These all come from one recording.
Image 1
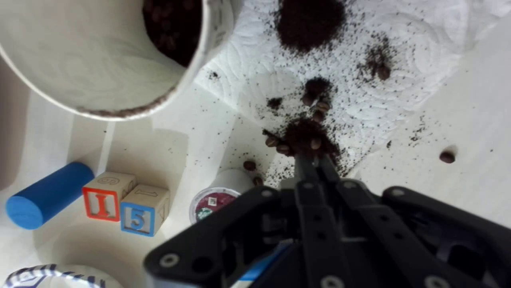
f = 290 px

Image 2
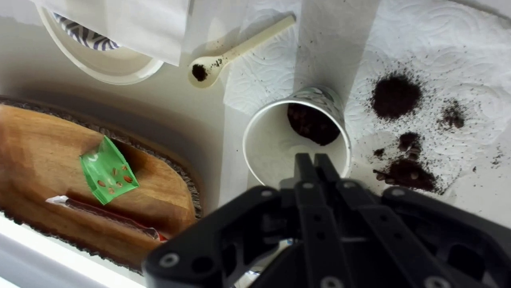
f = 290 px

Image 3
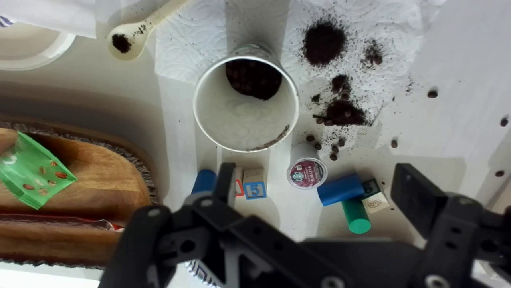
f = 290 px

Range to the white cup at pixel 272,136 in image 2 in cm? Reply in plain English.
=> The range from the camera to the white cup at pixel 272,136 in image 2 is 29.9 centimetres.
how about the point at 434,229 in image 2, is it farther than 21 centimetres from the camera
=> no
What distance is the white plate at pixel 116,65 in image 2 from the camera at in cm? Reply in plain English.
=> The estimated depth of the white plate at pixel 116,65 in image 2 from the camera is 38.9 centimetres.
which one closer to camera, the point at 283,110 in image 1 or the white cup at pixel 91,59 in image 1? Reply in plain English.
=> Of the point at 283,110 in image 1 and the white cup at pixel 91,59 in image 1, the camera is closer to the white cup at pixel 91,59 in image 1.
